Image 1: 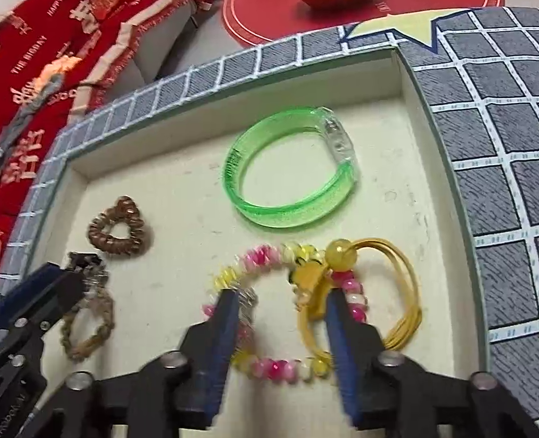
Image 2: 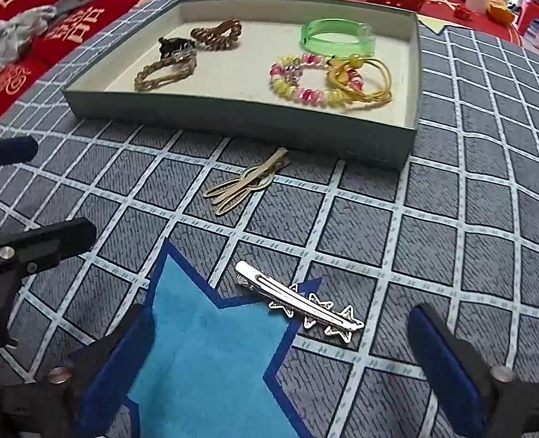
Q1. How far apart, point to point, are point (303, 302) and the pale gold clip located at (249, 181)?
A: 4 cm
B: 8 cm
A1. B

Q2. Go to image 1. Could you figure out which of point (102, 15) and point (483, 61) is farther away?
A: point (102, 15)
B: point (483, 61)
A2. A

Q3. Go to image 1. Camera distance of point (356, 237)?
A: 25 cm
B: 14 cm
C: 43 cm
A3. B

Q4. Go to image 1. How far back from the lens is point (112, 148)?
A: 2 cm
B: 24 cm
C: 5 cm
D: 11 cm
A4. B

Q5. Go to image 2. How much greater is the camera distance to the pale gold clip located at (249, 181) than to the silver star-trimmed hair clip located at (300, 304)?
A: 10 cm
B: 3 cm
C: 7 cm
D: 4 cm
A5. D

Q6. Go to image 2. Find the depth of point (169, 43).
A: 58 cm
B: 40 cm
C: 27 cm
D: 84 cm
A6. C

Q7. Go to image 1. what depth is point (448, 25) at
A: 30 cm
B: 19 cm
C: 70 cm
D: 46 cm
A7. B

